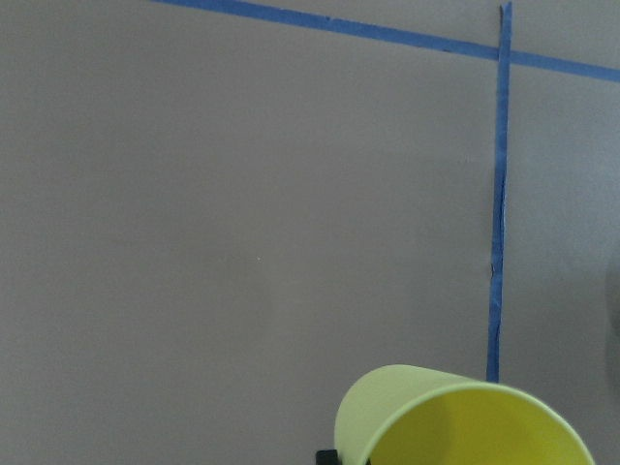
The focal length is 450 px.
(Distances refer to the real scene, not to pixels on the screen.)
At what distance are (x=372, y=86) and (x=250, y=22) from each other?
90 mm

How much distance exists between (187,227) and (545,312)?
26.3 centimetres

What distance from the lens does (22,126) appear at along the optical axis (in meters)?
0.258

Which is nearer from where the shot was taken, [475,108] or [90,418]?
[90,418]

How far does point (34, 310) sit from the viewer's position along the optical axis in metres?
0.257

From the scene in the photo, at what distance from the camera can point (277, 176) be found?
290 millimetres

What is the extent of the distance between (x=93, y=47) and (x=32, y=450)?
236 mm

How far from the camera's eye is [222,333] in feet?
0.917

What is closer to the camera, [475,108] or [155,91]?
[155,91]

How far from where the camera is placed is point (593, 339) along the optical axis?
34.1 centimetres

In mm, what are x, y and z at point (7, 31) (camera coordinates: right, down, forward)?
(-174, -117, 257)

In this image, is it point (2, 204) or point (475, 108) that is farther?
point (475, 108)

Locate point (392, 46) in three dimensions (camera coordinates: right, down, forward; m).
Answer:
(0.057, -0.131, 0.311)

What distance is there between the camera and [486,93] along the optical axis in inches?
12.85

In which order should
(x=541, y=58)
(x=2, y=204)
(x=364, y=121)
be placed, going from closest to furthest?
(x=2, y=204) < (x=364, y=121) < (x=541, y=58)

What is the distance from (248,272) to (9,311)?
0.136 metres

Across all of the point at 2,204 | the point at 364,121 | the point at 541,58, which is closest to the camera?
the point at 2,204

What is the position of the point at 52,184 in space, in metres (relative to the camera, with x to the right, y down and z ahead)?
(-0.149, -0.029, 0.261)

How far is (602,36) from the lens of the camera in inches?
13.81

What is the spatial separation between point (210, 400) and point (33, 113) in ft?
0.652

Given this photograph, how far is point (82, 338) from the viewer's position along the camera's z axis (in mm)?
262

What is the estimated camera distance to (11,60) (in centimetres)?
25.7

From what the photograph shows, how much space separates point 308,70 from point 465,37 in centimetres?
12.1
